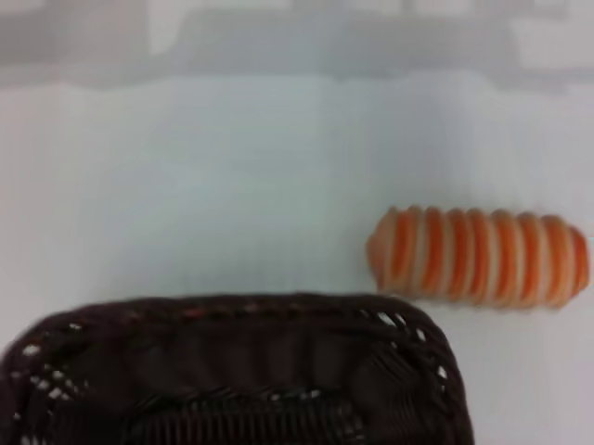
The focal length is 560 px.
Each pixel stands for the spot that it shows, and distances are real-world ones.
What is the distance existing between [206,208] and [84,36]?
16.7 cm

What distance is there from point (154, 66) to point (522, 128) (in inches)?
11.13

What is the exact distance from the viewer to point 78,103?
40.8 cm

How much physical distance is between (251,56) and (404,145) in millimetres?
132

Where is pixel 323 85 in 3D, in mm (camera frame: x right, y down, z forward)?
(15, -104, 421)

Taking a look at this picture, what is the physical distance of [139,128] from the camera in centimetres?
40.5

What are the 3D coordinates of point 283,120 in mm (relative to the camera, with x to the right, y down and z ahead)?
(-15, -76, 412)

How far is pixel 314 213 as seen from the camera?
39.3 cm

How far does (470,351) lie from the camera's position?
37.0cm

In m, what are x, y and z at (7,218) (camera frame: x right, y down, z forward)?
(-0.191, -0.004, 0.368)

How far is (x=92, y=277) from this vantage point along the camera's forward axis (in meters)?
0.361

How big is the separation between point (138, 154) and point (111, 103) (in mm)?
45

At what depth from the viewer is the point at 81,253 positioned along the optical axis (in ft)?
1.201

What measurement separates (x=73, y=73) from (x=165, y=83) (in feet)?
0.221

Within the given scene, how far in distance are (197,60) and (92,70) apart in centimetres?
7.7

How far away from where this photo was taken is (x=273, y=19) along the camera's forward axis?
43.1 cm

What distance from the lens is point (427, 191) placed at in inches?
15.99

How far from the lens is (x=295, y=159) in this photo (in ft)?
1.327
